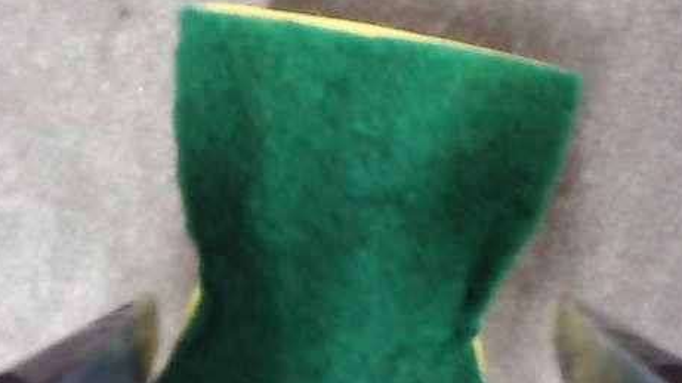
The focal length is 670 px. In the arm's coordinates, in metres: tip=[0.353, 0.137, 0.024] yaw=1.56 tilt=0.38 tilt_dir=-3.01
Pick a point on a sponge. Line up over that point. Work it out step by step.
Sponge: at (361, 275)
Spot straight below the gripper: (357, 311)
Offset right in the image ~ 0.002 m
Offset up in the image ~ 0.010 m
Image right, in the arm's axes = (cos(yaw), sin(yaw)) = (cos(1.56), sin(1.56)) = (0.011, 1.000)
Image up, in the arm's axes = (-sin(yaw), cos(yaw)) = (-1.000, 0.011)
Move = offset right * image right + offset up * image up = 0.002 * (0.011, 1.000) + 0.010 * (-1.000, 0.011) = (-0.010, 0.002) m
New position = tip + move = (0.353, 0.137) + (-0.010, 0.002) = (0.343, 0.139) m
Length of the move = sqrt((-0.010)**2 + 0.002**2) = 0.010 m
Lined up already (within 0.02 m)? 0.010 < 0.02, so yes
